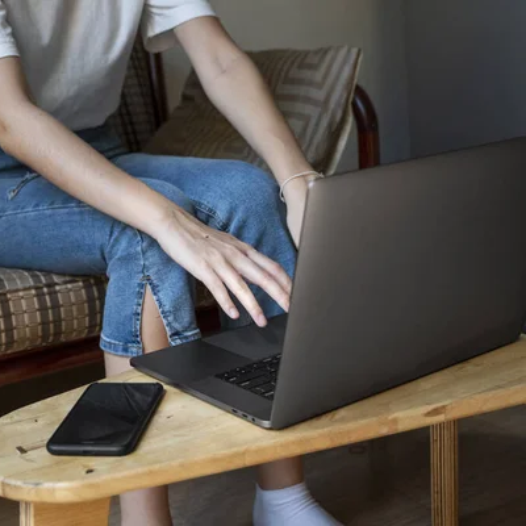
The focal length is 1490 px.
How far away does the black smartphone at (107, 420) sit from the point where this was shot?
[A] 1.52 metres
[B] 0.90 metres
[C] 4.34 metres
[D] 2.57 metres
A
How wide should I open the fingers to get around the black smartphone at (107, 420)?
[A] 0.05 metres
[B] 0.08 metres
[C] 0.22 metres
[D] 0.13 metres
B
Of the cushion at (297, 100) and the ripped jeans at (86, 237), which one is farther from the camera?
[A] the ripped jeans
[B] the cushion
B
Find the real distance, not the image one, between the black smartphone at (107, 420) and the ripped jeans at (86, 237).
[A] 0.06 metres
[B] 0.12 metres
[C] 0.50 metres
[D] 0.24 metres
C
